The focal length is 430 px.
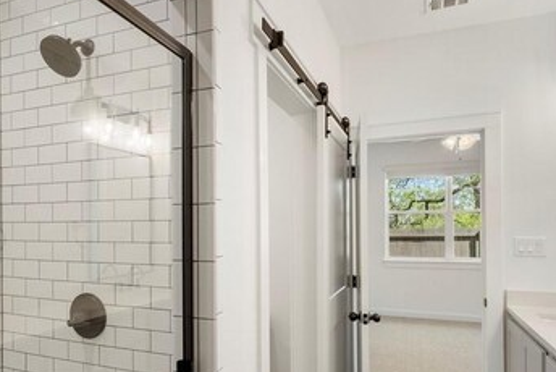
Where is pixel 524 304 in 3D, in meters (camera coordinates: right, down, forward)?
(1.51, 0.76, 2.84)

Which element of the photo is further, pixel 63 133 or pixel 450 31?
pixel 450 31

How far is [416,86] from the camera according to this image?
124 inches

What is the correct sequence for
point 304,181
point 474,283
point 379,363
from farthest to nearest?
point 474,283 > point 379,363 > point 304,181

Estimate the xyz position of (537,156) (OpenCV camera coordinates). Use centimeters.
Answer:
(159, -17, 293)

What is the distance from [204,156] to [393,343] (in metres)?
4.62

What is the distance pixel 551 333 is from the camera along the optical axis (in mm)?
2200

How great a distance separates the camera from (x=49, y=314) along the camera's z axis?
899 millimetres

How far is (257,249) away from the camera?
4.63 feet

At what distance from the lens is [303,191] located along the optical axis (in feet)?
7.90

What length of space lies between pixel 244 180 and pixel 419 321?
5630 mm

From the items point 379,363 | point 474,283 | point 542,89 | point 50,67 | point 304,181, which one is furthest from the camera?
point 474,283

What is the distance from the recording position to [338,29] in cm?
302

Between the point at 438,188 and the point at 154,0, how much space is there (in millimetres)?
6142

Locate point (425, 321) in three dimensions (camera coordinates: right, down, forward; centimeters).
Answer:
(203, 193, 620)

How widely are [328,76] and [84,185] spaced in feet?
6.85

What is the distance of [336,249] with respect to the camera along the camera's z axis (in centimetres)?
260

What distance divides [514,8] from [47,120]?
2891mm

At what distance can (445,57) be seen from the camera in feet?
10.3

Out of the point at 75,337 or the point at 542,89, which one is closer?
the point at 75,337

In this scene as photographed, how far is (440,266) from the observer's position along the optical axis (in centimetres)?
641

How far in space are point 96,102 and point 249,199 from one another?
0.57 metres

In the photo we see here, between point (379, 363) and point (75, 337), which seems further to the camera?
point (379, 363)
